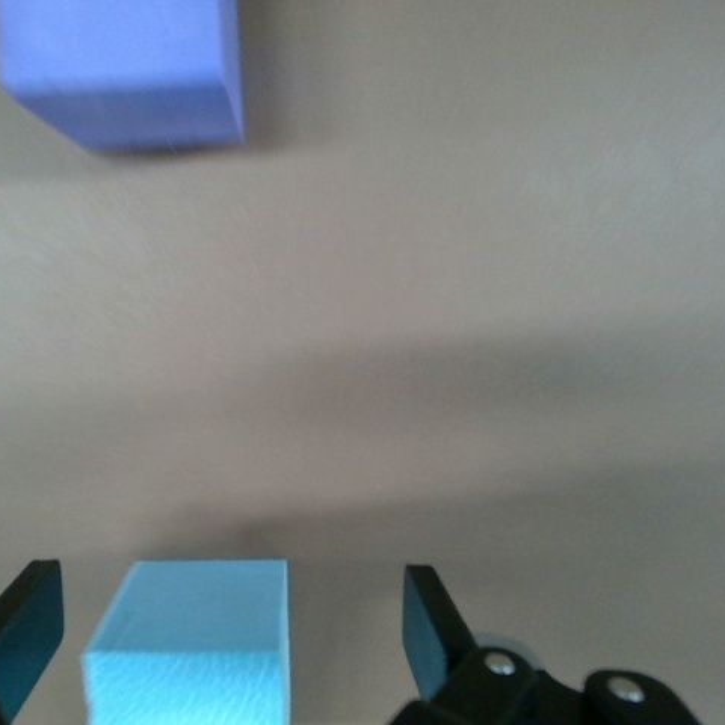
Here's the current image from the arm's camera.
Required end-effector translation to the blue block at <192, 641> (cm)? Left: 1.4 centimeters, down: 2.0 centimeters, forward: 0.2 centimeters.
How far should the hand move laterally to line up with the purple block at <123, 67> (cm)? Left: 2.9 centimeters.
